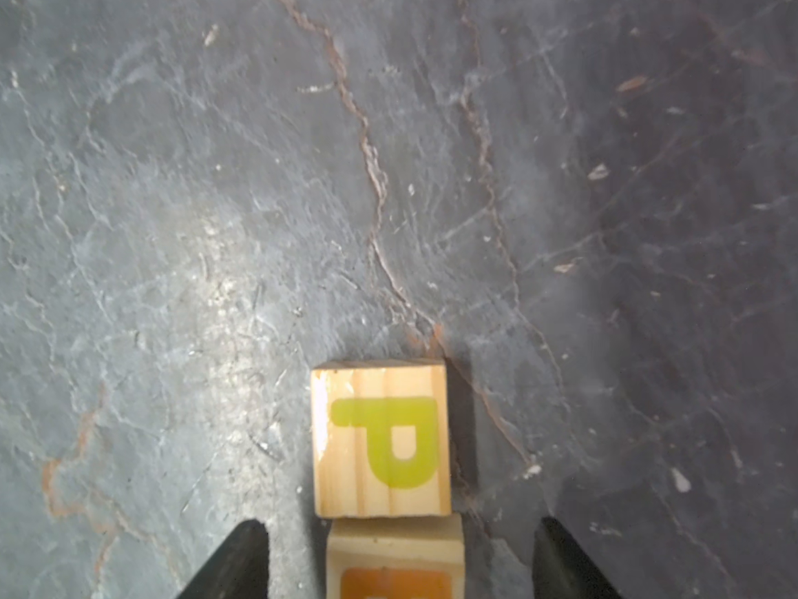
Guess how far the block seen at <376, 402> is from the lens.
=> 10.0 centimeters, roughly.
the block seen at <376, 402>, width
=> Looks like 2.9 centimeters.
